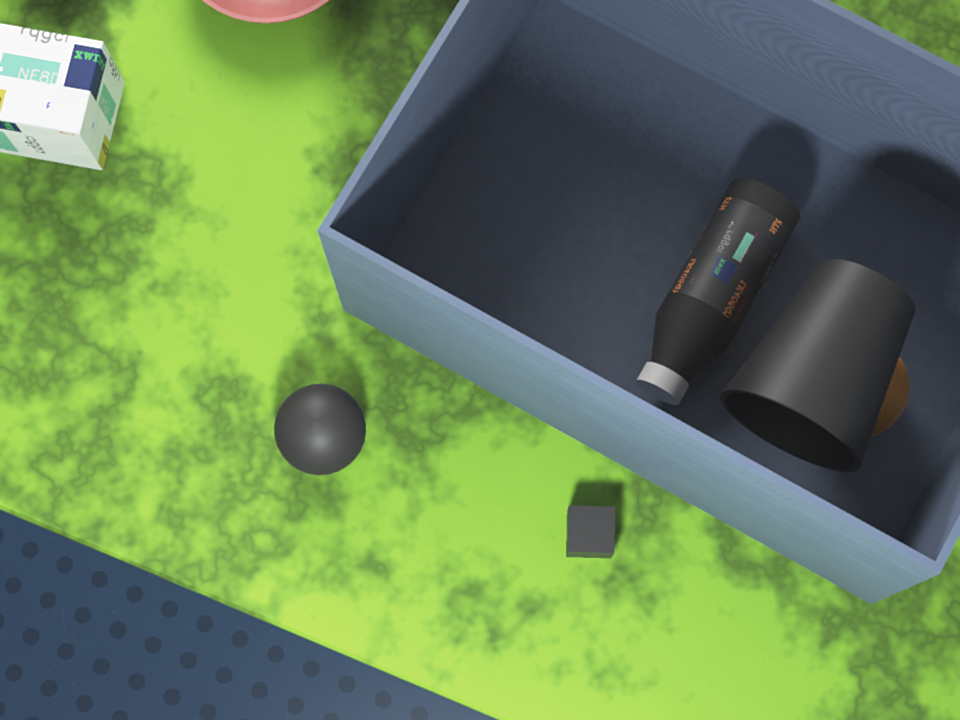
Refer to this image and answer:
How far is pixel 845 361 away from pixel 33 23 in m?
0.588

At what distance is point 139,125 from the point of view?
1148 millimetres

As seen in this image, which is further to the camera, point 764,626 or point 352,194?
point 764,626

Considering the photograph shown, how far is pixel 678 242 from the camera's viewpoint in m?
1.123

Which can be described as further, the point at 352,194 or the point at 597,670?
the point at 597,670

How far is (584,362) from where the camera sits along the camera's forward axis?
43.50 inches

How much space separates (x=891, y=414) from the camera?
3.426 ft

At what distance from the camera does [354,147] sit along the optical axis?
1143 millimetres

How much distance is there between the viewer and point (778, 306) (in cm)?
111.2

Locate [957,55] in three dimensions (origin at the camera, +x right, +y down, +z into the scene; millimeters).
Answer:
(318, -203, 1154)

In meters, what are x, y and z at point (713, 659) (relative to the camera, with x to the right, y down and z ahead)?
(0.143, 0.184, 1.064)

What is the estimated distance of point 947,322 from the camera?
1.109m

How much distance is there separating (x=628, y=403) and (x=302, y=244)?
294 millimetres

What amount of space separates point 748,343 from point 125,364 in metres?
0.399

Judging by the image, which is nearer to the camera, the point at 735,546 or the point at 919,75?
the point at 919,75

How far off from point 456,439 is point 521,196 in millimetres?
166

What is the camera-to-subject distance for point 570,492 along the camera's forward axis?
1.089 meters
